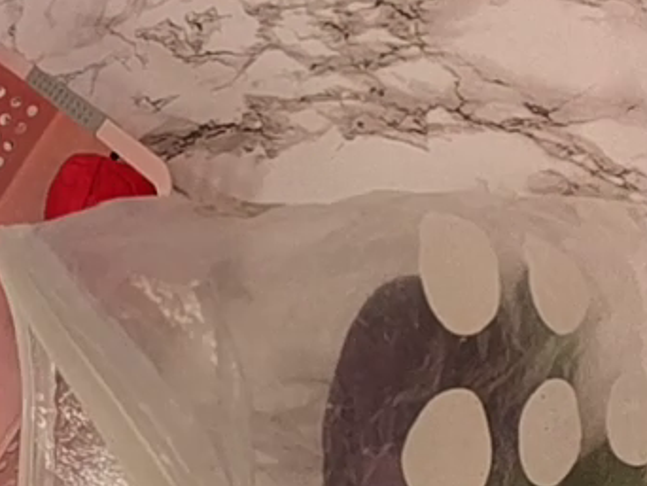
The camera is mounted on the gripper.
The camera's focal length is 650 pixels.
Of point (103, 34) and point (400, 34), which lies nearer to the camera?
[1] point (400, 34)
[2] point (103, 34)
1
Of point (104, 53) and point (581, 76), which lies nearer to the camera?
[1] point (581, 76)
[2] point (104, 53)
1
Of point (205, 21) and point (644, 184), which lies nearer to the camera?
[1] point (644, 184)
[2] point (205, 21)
1
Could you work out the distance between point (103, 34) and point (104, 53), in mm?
20mm.
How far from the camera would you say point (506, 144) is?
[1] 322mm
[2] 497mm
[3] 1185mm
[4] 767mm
1
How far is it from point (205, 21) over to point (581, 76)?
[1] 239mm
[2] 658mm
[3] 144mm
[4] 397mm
1
